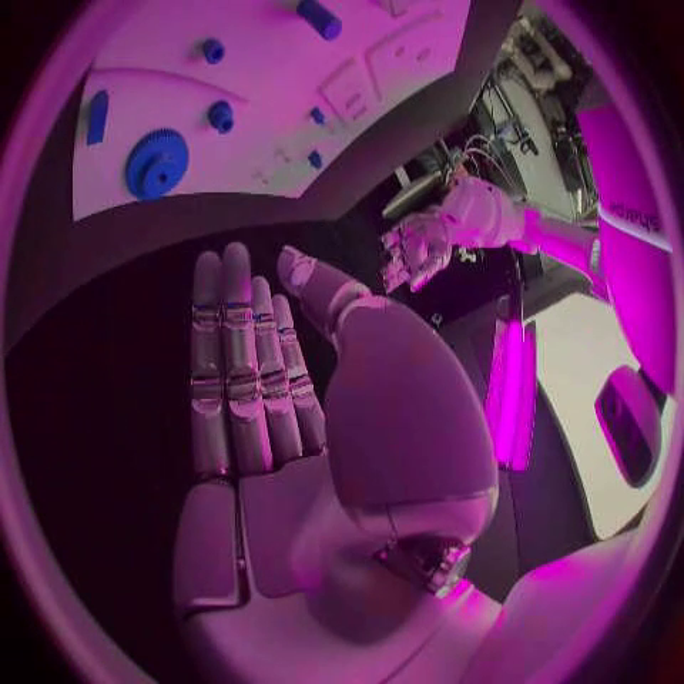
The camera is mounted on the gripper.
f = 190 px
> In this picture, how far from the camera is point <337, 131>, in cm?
About 24.3 cm.
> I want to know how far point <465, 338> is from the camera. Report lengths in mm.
About 2225 mm.
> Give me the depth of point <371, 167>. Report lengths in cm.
About 45.7 cm.
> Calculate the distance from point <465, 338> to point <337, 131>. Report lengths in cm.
About 262.5 cm.
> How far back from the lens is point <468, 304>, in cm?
About 234.1 cm.
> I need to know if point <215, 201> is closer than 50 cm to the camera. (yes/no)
Yes.
